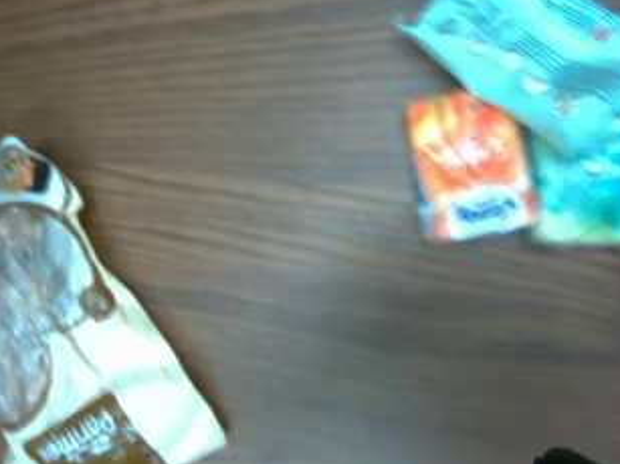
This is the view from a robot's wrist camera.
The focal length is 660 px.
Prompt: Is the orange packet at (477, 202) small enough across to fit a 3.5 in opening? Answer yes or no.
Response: yes

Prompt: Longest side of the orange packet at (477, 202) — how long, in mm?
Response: Somewhere around 74 mm.

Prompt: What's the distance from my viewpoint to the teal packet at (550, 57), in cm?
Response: About 30.3 cm.

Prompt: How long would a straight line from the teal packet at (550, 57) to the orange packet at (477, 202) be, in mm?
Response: Roughly 75 mm.

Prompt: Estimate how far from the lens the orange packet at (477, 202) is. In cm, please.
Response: 32.8 cm from the camera.

